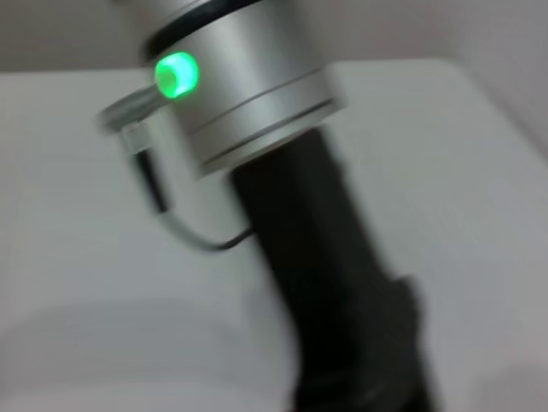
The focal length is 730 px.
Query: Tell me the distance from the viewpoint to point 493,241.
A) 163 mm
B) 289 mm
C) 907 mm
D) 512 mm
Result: D
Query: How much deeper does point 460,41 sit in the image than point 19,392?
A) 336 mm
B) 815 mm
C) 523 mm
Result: A
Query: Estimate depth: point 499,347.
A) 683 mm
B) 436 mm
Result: B
